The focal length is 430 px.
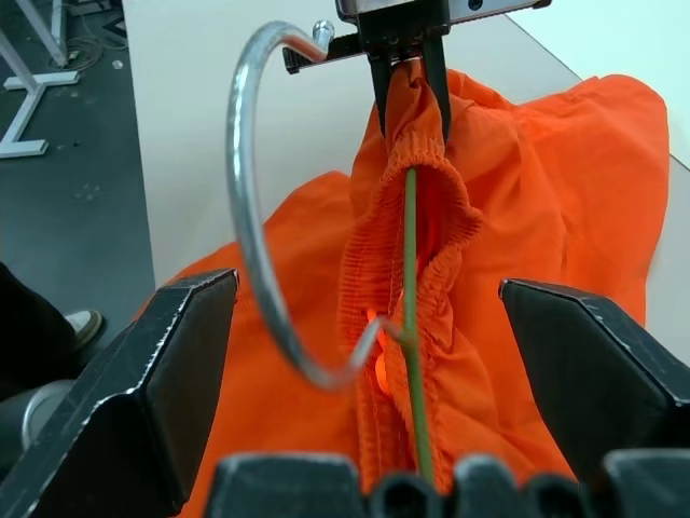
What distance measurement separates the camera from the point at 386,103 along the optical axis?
202 mm

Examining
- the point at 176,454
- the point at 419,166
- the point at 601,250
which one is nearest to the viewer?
the point at 176,454

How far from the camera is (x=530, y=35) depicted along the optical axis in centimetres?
38.9

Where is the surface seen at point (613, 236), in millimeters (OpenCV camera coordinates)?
(160, -11, 245)

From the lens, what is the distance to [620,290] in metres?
0.231

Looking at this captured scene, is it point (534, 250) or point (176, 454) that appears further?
point (534, 250)

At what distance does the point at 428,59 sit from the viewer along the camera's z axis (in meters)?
0.194

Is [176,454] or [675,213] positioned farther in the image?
[675,213]

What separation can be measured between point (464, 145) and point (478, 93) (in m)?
0.083

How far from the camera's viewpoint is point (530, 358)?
0.091m

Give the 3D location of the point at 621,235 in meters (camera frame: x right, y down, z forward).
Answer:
(0.164, -0.011, 0.245)

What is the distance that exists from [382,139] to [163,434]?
183 mm

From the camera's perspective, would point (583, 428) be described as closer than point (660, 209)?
Yes

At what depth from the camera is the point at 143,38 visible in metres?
0.449

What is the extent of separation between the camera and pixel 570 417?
0.076 metres

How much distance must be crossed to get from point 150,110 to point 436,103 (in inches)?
11.06

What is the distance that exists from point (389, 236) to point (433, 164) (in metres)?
0.035

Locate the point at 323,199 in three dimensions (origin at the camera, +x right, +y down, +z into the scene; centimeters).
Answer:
(-0.9, -3.6, 27.2)

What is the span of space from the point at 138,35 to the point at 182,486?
1.673 ft

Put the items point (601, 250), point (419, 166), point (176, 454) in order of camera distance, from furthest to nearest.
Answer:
point (601, 250) > point (419, 166) > point (176, 454)

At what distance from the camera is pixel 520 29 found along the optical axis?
1.302 ft

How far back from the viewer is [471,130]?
0.748 feet
